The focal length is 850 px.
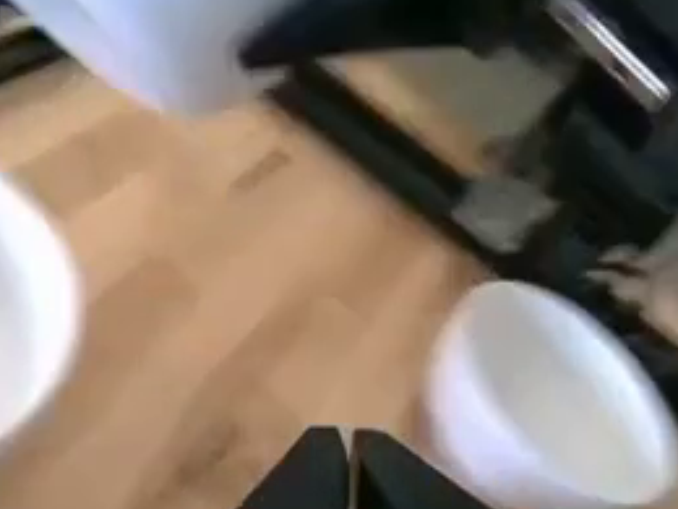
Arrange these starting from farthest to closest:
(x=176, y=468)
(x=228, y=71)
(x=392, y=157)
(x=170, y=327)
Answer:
(x=392, y=157) → (x=170, y=327) → (x=176, y=468) → (x=228, y=71)

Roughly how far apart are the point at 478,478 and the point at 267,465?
5.30 inches

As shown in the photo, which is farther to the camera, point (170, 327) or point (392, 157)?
point (392, 157)

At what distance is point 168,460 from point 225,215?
19.9 centimetres

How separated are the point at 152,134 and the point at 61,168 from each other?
89 millimetres

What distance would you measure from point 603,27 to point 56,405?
0.276 metres

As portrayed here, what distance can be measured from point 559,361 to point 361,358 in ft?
0.482

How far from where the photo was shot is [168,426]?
1.326 feet

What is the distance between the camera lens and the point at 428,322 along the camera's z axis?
1.923ft

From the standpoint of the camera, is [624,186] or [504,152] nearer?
[624,186]

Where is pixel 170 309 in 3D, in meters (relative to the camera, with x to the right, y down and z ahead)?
(-0.094, 0.031, 0.461)

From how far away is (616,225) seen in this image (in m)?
0.628

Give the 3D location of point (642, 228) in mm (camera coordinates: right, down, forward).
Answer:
(213, -17, 617)

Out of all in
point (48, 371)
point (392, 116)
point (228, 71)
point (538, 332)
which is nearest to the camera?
point (228, 71)

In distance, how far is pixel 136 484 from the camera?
0.372 metres

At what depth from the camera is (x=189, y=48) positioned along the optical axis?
0.770ft

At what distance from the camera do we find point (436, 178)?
70.8 centimetres

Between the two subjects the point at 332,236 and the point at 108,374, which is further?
the point at 332,236

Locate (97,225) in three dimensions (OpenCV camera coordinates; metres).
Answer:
(-0.138, -0.016, 0.474)

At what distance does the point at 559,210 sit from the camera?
26.24 inches

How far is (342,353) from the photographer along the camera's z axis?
20.18 inches

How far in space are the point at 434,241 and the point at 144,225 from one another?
250mm

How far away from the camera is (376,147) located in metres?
0.682
